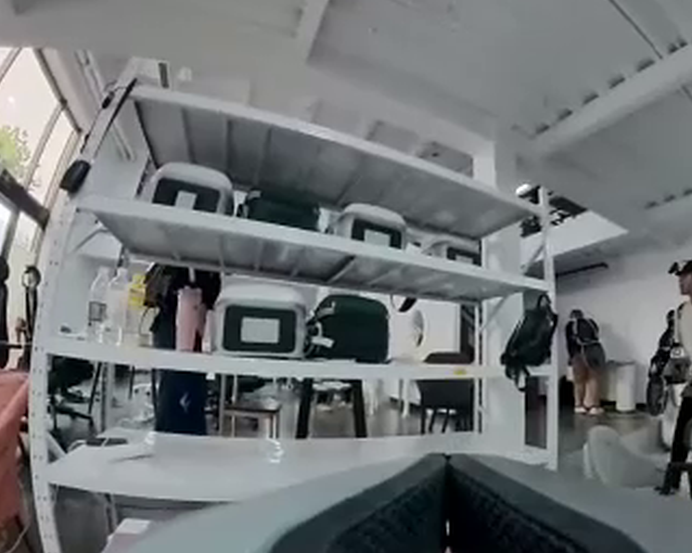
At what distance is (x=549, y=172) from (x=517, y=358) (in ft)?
6.696

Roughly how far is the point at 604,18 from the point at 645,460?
2.344 metres

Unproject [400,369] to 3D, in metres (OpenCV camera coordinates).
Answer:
(0.180, 0.327, 1.108)

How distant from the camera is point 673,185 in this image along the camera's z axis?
2332 millimetres

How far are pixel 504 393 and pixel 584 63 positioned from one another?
2251mm

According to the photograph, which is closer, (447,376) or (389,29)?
(447,376)

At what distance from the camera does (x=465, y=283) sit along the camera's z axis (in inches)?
58.06

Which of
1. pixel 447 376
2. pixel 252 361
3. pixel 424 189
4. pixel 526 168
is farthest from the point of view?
pixel 526 168

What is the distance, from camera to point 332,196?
1765mm

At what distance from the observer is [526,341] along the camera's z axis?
4.298 ft

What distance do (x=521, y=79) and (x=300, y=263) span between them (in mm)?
1955

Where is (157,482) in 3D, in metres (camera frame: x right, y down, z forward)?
(-0.590, 0.582, 0.857)

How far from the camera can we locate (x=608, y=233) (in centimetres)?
349.2

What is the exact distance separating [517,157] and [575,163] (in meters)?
0.825

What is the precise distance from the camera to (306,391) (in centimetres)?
200.9

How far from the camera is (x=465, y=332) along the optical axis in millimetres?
4008

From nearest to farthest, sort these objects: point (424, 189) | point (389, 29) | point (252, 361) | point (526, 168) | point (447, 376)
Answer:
point (252, 361) < point (447, 376) < point (424, 189) < point (389, 29) < point (526, 168)

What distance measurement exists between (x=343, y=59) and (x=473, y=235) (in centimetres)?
146.3

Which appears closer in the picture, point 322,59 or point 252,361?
point 252,361

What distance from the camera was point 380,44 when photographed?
1912 mm

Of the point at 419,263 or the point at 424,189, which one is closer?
the point at 419,263

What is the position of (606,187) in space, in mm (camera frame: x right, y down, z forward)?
(2676, -1017, 2694)

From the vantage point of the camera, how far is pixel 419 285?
166.9 cm
